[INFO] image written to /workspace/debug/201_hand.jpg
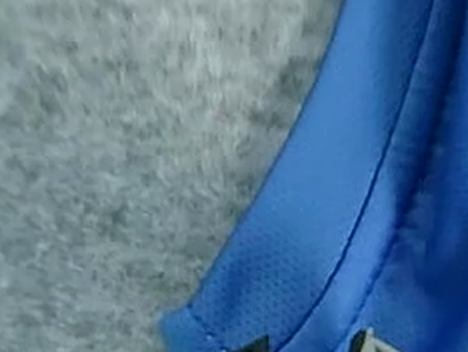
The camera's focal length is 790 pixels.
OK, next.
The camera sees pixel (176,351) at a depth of 14cm.
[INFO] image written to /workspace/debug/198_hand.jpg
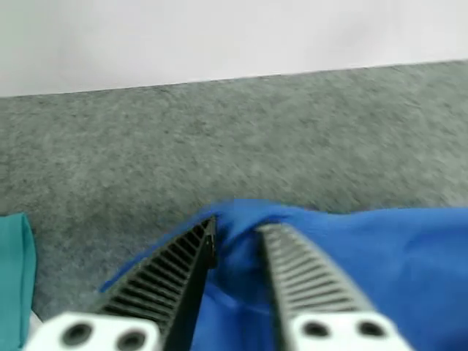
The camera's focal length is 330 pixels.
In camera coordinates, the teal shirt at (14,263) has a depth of 24cm.
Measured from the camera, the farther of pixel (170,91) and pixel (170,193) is pixel (170,91).
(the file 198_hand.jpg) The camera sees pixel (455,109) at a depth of 33cm.
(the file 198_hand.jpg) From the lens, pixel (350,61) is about 35cm away.
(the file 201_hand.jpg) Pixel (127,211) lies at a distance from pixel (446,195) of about 6cm.
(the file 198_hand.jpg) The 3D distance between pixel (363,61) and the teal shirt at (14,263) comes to 36cm.
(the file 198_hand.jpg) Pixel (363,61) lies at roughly 35cm from the camera.
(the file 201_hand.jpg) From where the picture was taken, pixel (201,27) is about 14cm away.
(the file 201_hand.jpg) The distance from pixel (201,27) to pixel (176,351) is 6cm.
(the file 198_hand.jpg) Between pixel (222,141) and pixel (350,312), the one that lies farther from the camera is pixel (222,141).
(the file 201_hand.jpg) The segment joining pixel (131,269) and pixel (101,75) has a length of 3cm.
